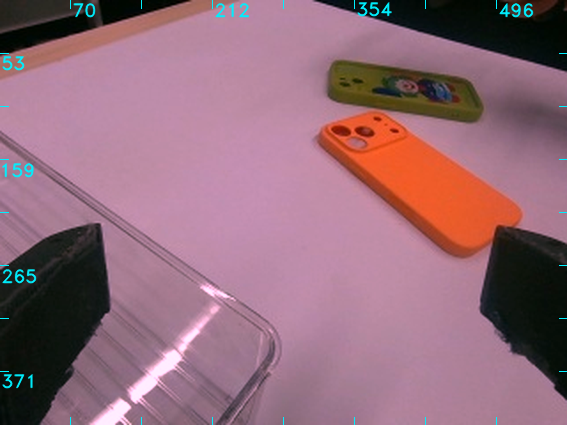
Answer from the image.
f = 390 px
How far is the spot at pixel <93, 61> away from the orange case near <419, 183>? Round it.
Estimated: 34 cm.

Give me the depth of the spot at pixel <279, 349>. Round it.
Around 12 cm.

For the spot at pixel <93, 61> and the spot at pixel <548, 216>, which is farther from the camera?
The spot at pixel <93, 61> sits farther back.

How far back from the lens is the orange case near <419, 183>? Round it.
That's 29 cm.

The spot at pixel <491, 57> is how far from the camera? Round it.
About 51 cm.

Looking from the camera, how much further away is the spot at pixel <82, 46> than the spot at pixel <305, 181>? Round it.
It's 17 cm deeper.

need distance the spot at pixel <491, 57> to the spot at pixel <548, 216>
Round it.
approx 31 cm

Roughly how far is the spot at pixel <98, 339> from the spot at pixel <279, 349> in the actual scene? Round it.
Just about 11 cm.

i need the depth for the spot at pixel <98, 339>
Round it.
The depth is 18 cm.

